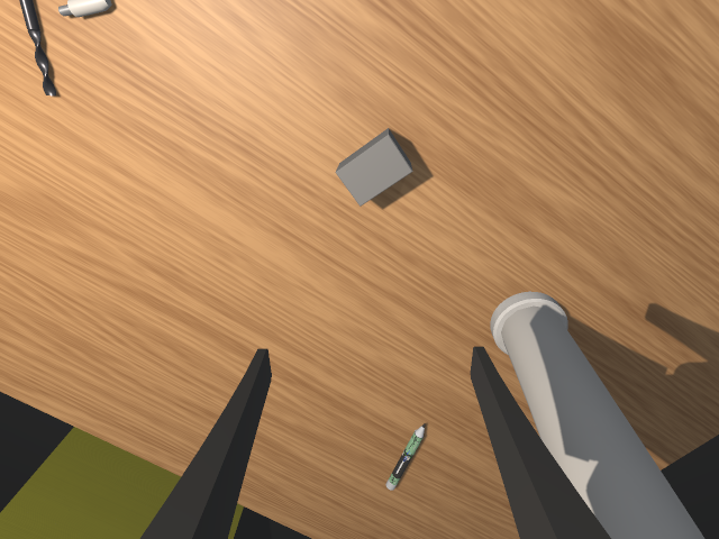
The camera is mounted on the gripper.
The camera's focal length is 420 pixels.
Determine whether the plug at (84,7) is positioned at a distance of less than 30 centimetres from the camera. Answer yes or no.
No.
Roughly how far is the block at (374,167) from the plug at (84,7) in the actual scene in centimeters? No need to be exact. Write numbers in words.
Thirty-one centimetres.
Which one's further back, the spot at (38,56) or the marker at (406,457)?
The marker at (406,457).
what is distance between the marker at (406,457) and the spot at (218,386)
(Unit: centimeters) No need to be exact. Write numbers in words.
Thirty centimetres.
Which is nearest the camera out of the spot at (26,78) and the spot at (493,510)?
The spot at (26,78).
